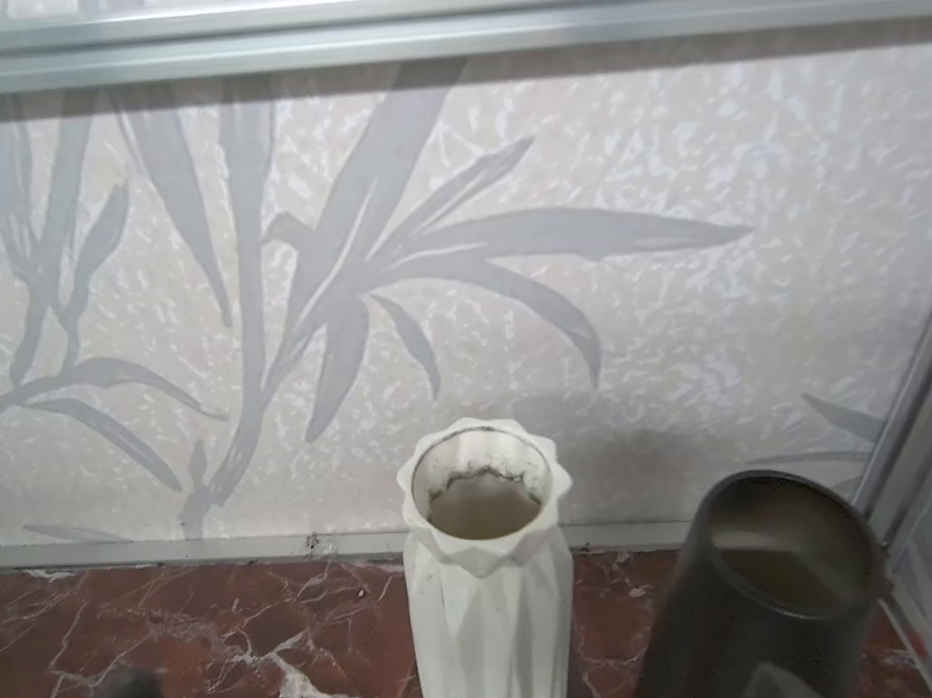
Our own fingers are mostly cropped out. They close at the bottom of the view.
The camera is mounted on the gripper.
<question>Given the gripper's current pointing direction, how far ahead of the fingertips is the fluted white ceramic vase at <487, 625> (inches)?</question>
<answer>About 4.4 inches.</answer>
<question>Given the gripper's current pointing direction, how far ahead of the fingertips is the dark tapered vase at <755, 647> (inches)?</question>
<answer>About 3.9 inches.</answer>
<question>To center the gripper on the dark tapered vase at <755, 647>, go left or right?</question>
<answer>Right, no doubt.</answer>
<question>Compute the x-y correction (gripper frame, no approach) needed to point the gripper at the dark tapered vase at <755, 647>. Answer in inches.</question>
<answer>The gripper should go 4.9 inches right and 4.6 inches down.</answer>
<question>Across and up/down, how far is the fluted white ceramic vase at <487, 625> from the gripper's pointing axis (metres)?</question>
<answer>Move 0.019 metres right and 0.117 metres down.</answer>
